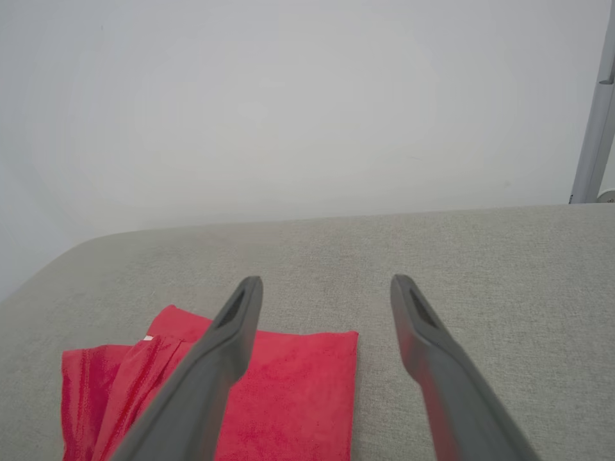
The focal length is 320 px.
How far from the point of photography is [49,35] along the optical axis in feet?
1.913

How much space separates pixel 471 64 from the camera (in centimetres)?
45.8

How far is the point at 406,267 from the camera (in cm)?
34.4

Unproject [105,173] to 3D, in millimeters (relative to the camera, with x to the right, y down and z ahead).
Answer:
(-487, -138, 776)

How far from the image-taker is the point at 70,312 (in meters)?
0.454

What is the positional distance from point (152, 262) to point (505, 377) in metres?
0.475

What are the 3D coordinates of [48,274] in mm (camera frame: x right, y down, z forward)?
(-472, 81, 584)

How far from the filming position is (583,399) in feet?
0.664

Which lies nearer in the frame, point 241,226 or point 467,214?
point 467,214

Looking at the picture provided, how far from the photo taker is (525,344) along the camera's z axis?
24.3 centimetres

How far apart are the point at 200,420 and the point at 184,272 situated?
411 mm

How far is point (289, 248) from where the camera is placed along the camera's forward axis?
0.428 metres

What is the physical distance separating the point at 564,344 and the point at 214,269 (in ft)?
1.253

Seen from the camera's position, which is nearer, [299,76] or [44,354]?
[44,354]

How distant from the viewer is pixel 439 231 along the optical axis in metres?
0.385

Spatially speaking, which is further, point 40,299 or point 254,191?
point 254,191

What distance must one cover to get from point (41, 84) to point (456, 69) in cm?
80.6

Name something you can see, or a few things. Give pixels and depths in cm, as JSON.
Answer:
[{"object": "post", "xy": [605, 102], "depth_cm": 44.8}]
